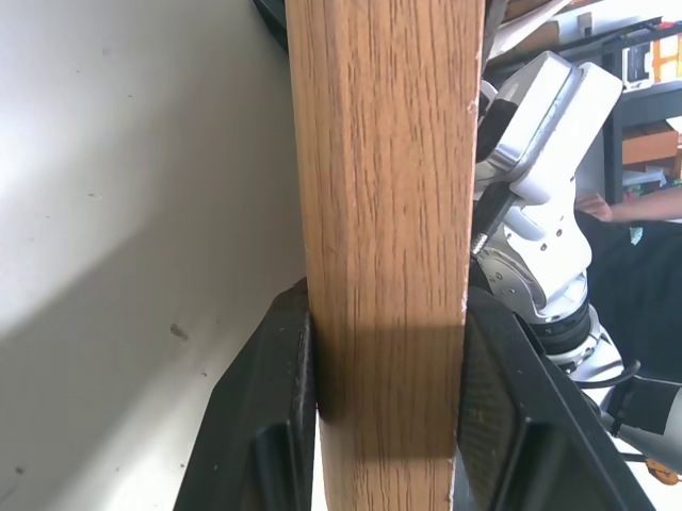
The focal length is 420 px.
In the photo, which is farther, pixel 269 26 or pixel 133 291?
pixel 269 26

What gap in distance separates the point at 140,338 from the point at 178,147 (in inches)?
2.43

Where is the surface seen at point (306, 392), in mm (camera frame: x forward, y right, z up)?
(68, -5, -22)

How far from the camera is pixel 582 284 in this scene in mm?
263

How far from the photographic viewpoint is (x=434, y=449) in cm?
7.8

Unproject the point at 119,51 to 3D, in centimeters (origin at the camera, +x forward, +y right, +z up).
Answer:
(12.1, -6.4, 6.0)

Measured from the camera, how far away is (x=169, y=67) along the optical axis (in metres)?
0.137

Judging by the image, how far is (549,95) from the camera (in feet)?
0.381

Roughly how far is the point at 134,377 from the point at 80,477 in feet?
0.085

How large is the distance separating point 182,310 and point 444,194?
9.8cm

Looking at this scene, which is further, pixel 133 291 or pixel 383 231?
pixel 133 291

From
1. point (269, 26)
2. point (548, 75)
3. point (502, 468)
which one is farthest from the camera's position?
point (269, 26)

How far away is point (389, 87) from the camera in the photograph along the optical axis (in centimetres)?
6.2

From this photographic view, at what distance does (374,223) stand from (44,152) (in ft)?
0.286

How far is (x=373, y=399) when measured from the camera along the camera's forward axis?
2.94 inches

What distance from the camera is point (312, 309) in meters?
0.075

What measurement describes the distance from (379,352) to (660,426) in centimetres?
33.9

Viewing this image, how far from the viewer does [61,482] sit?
9.7cm

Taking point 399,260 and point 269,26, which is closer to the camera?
point 399,260

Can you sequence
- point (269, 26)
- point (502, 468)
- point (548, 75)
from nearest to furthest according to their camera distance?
point (502, 468) < point (548, 75) < point (269, 26)

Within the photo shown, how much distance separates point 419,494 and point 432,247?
1.95 inches

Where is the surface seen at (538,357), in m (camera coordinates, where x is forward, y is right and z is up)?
(0.066, 0.031, -0.016)

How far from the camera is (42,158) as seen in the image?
10.1 cm
